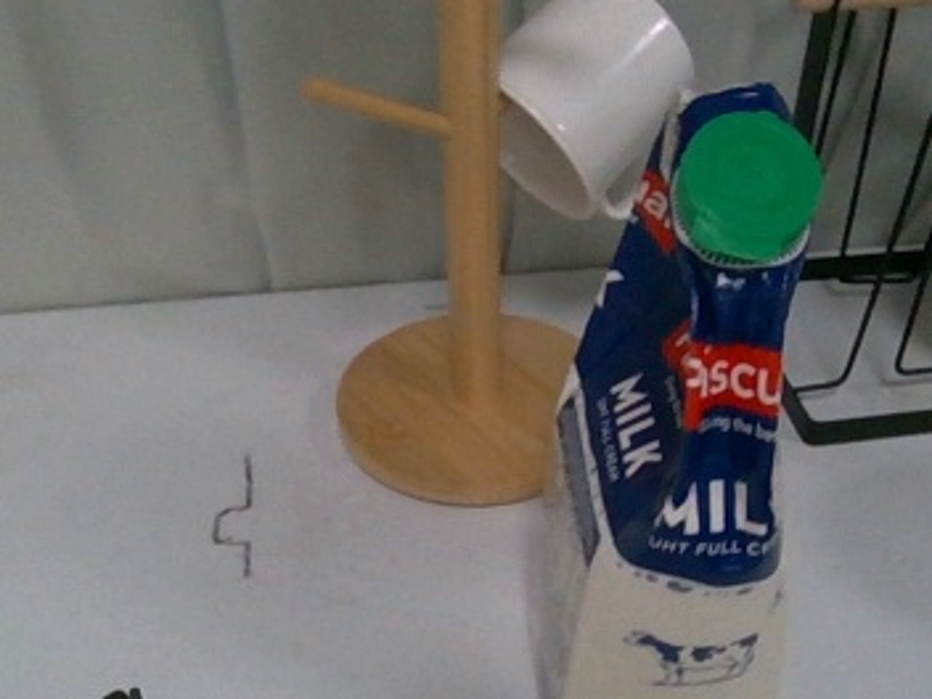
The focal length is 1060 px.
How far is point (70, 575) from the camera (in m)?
0.412
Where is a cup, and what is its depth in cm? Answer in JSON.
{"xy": [594, 67], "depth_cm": 38.0}
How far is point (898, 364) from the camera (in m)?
0.469
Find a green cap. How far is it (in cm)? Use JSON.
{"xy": [747, 184], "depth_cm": 21.5}
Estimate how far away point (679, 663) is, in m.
0.289
